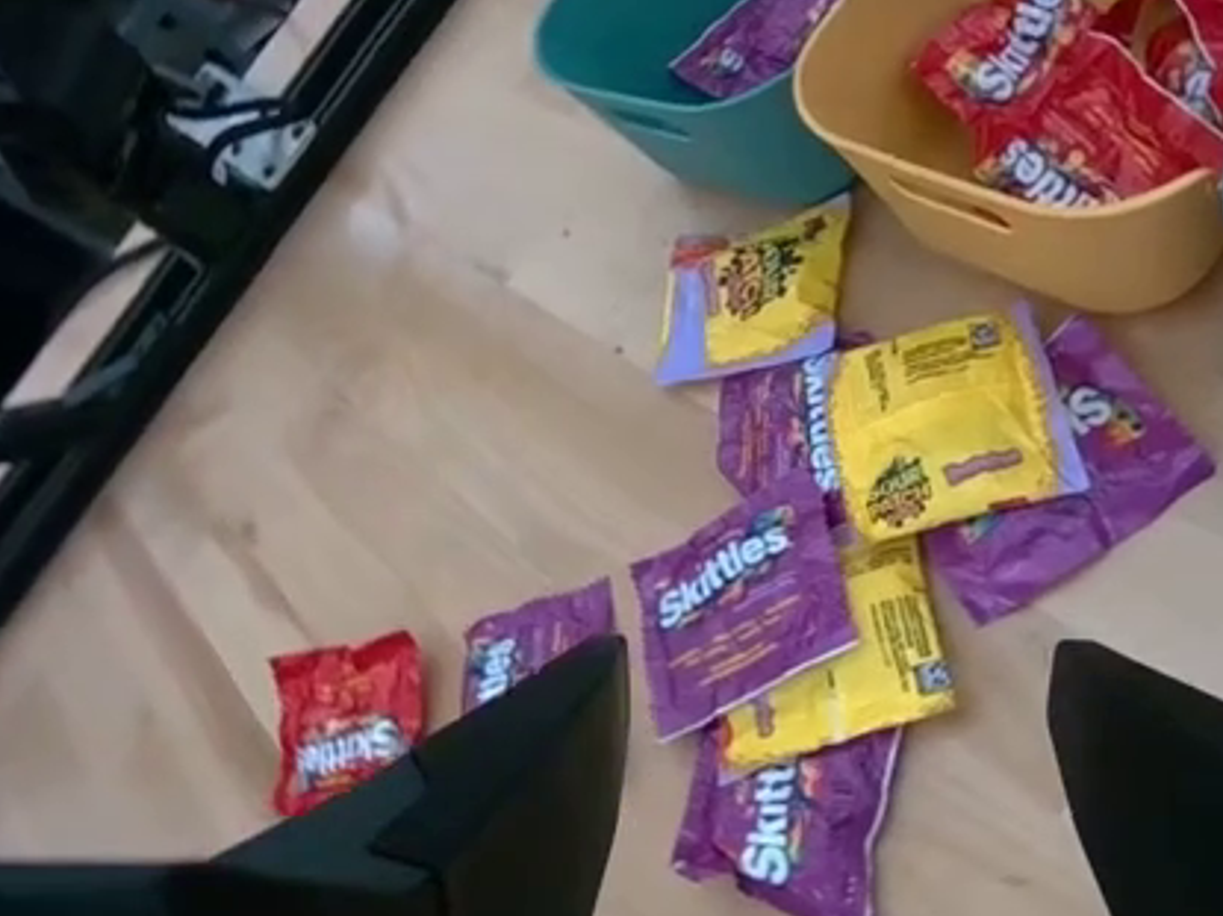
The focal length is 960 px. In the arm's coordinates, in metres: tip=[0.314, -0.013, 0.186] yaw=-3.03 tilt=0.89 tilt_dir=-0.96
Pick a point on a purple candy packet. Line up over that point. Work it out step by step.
Purple candy packet: at (782, 826)
Where the gripper would land: (1149, 804)
Offset right in the image ≈ -0.104 m
Offset up in the image ≈ -0.003 m
Image right, in the arm's axes = (cos(yaw), sin(yaw)) = (cos(-3.03), sin(-3.03)) = (-0.994, -0.111)
Image up, in the arm's axes = (-sin(yaw), cos(yaw)) = (0.111, -0.994)
Move = offset right · image right + offset up · image up = -0.104 · (-0.994, -0.111) + (-0.003) · (0.111, -0.994) = (0.103, 0.015) m
New position = tip + move = (0.314, -0.013) + (0.103, 0.015) = (0.417, 0.002) m
Length of the move = √(0.103² + 0.015²) = 0.104 m
Lined up to begin with (within 0.02 m)? 0.104 ≥ 0.02, so no
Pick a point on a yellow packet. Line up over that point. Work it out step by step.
Yellow packet: at (950, 434)
Where the gripper would land: (1149, 804)
Offset right in the image ≈ -0.040 m
Offset up in the image ≈ 0.115 m
Image right, in the arm's axes = (cos(yaw), sin(yaw)) = (cos(-3.03), sin(-3.03)) = (-0.994, -0.111)
Image up, in the arm's axes = (-sin(yaw), cos(yaw)) = (0.111, -0.994)
Move = offset right · image right + offset up · image up = -0.040 · (-0.994, -0.111) + 0.115 · (0.111, -0.994) = (0.053, -0.110) m
New position = tip + move = (0.314, -0.013) + (0.053, -0.110) = (0.367, -0.123) m
Length of the move = √(0.053² + (-0.110)²) = 0.122 m
Lined up to begin with (within 0.02 m)? 0.122 ≥ 0.02, so no
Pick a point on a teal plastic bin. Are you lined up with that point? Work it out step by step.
Teal plastic bin: at (629, 13)
Where the gripper would land: (1149, 804)
Offset right in the image ≈ -0.158 m
Offset up in the image ≈ 0.338 m
Image right, in the arm's axes = (cos(yaw), sin(yaw)) = (cos(-3.03), sin(-3.03)) = (-0.994, -0.111)
Image up, in the arm's axes = (-sin(yaw), cos(yaw)) = (0.111, -0.994)
Move = offset right · image right + offset up · image up = -0.158 · (-0.994, -0.111) + 0.338 · (0.111, -0.994) = (0.195, -0.318) m
New position = tip + move = (0.314, -0.013) + (0.195, -0.318) = (0.509, -0.331) m
Length of the move = √(0.195² + (-0.318)²) = 0.373 m
Lined up (within 0.02 m)? 0.373 ≥ 0.02, so no
